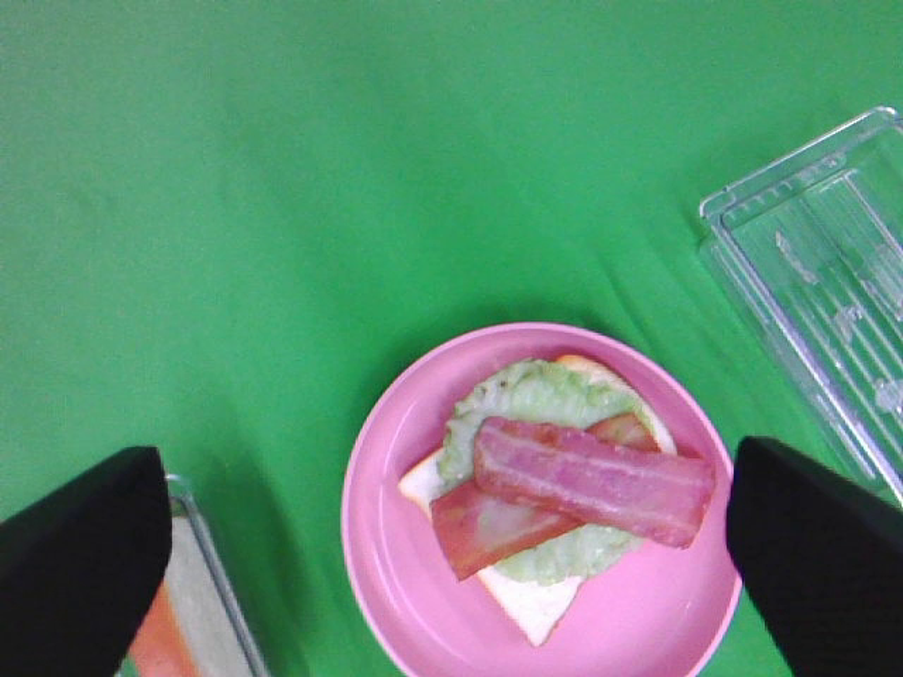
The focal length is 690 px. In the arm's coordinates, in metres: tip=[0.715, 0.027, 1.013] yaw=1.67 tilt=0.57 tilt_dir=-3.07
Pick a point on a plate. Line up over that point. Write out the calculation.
Plate: pixel (651, 617)
Spot straight below the gripper: (429, 467)
Error right in the image ≈ 0.119 m
Error up in the image ≈ -0.076 m
Image right, in the arm's axes = (cos(yaw), sin(yaw)) = (cos(1.67), sin(1.67)) = (-0.099, 0.995)
Image up, in the arm's axes = (-sin(yaw), cos(yaw)) = (-0.995, -0.099)
Move = error right * image right + error up * image up = 0.119 * (-0.099, 0.995) + (-0.076) * (-0.995, -0.099) = (0.064, 0.126) m
Goal = tip + move = (0.715, 0.027) + (0.064, 0.126) = (0.779, 0.153) m
Length of the move = sqrt(0.064^2 + 0.126^2) = 0.141 m
Lined up before moving (within 0.02 m)? 0.141 >= 0.02, so no
